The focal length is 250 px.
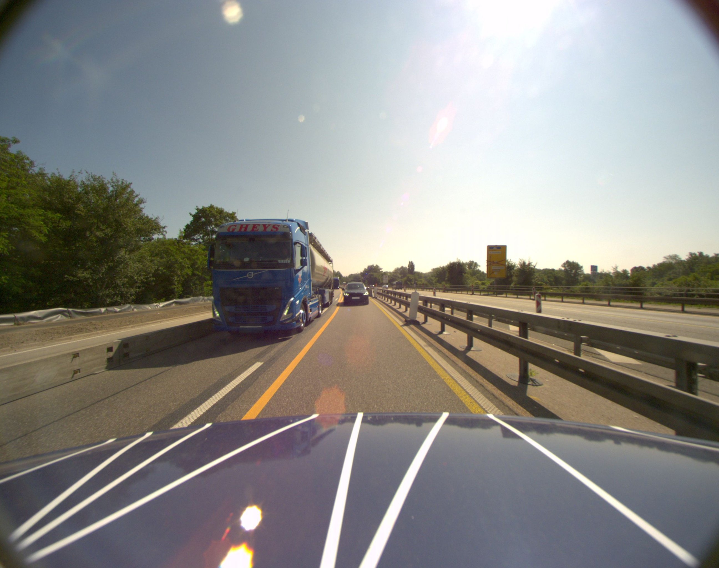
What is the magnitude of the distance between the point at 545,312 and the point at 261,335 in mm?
15817

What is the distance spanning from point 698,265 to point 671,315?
93757 millimetres

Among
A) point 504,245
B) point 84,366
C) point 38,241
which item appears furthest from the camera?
point 504,245

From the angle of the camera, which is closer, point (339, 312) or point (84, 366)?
point (84, 366)

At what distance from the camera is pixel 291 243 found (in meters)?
7.35

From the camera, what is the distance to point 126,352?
17.6ft

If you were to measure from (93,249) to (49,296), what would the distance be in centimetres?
320

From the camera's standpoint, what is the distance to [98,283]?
15.2 metres

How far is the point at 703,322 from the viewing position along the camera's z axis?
1085 centimetres

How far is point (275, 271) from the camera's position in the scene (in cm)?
707

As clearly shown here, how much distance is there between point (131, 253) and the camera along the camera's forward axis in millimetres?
17479

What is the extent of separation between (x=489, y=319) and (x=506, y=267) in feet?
132

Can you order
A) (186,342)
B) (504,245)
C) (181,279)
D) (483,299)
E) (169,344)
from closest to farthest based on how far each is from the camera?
(169,344) < (186,342) < (181,279) < (483,299) < (504,245)

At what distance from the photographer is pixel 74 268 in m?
14.2

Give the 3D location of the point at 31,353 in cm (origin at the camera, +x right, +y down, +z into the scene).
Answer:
(-925, 186, 708)

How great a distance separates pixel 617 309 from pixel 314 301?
1835cm

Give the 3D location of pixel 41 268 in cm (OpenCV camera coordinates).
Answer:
(-1750, -103, 1381)

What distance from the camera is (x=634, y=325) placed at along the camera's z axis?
1060cm

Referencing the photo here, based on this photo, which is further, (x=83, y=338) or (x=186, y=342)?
(x=83, y=338)

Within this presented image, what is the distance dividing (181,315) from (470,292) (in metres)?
35.5

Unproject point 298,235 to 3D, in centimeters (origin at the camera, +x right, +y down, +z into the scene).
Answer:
(-202, -167, 824)

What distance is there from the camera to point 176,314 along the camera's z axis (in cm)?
1423

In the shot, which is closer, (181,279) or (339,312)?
(339,312)
